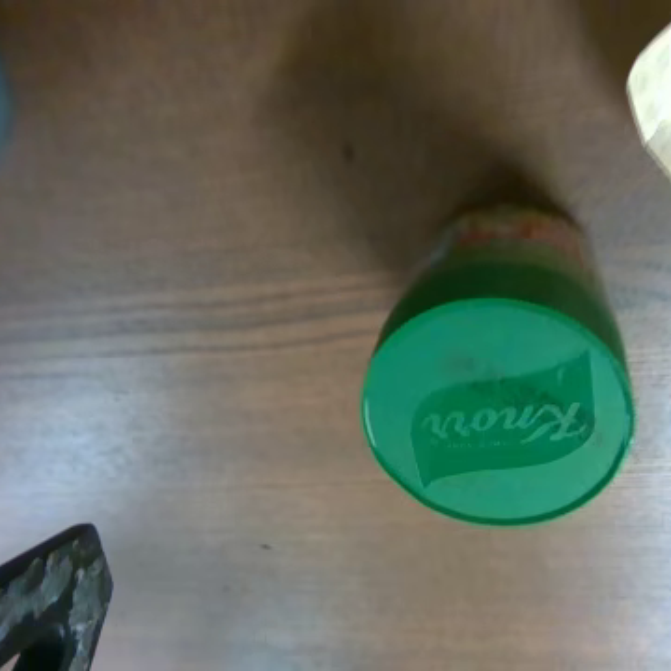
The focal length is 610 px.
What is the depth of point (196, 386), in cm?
26.2
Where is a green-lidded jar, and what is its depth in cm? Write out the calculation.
Position in the image: (494, 403)
Edge pixels: (363, 390), (620, 347)
Span in the image = √((620 - 363)² + (390 - 347)²) = 261 px
Actual span ≈ 6.0 cm
Distance = focal length · actual span / span in the image = 610 · 6.0 / 261 = 14.0 cm
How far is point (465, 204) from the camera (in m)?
0.21
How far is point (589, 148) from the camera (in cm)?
19.3
